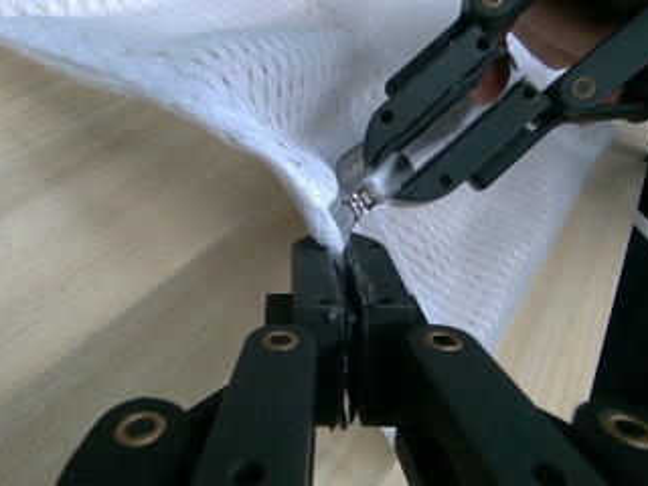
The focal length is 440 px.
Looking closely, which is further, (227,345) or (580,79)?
(227,345)

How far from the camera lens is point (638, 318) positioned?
13.16 inches

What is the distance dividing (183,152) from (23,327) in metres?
0.070

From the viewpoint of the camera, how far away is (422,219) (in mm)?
181

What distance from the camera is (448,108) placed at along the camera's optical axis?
0.381ft

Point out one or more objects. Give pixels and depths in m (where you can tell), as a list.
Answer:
- wooden table (19, 264): 0.107 m
- white mesh bag (272, 92)

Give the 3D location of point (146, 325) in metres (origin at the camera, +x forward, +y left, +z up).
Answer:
(0.117, 0.049, -0.022)

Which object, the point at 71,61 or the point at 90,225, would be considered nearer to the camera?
the point at 71,61

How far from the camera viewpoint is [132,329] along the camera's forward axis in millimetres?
115

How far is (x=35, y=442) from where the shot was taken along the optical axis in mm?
95

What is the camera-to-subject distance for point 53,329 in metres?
0.106

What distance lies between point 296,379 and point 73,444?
0.073 meters

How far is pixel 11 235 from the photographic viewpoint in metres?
0.108

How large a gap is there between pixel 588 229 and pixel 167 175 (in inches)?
8.99

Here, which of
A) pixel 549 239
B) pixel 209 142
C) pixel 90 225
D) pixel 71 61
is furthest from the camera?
pixel 549 239

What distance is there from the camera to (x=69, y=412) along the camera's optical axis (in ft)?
0.331

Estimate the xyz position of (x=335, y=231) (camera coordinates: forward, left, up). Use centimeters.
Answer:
(9.6, -0.2, 0.2)

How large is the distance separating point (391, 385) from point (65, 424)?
78 millimetres
